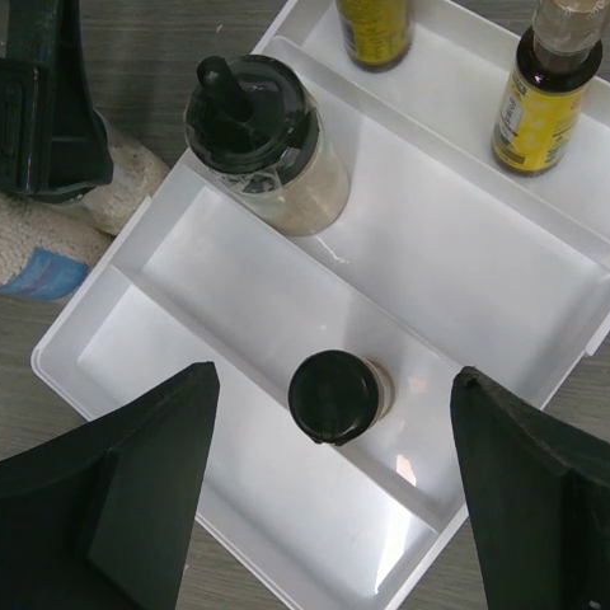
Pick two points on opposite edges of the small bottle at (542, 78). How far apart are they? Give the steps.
True span ≈ 3.4 cm
Endpoints: (512, 70), (585, 91)
Span in pixels = √((585 − 512)² + (91 − 70)²) = 76 px
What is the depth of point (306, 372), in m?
0.244
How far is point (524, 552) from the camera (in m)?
0.091
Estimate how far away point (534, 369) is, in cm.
32.7
